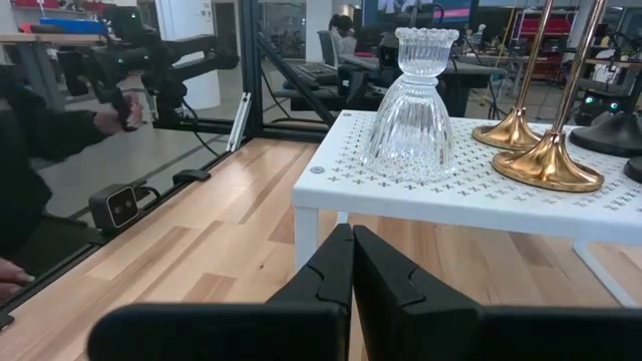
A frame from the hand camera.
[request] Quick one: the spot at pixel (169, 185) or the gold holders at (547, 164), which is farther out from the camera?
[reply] The spot at pixel (169, 185)
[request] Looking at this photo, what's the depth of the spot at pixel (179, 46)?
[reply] 0.738m
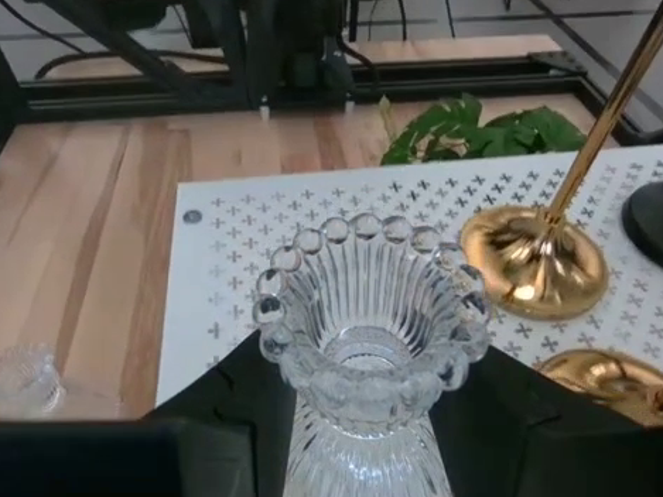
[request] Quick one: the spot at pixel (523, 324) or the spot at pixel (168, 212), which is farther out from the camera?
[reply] The spot at pixel (168, 212)
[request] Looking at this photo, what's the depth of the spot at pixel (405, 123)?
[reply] 0.558m
